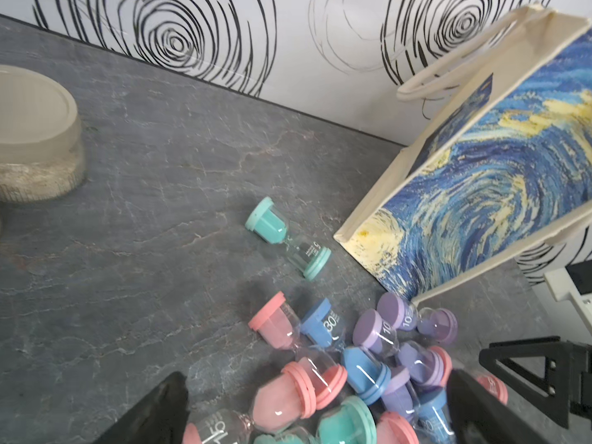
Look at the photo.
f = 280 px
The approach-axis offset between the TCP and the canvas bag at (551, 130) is 196mm.
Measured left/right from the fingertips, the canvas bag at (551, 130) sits 214mm right.
